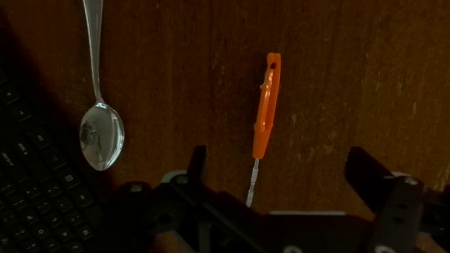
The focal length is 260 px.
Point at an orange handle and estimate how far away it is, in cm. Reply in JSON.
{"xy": [271, 85], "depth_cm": 24.6}
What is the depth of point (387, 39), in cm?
24.6
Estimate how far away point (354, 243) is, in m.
0.082
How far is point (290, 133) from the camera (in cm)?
26.8
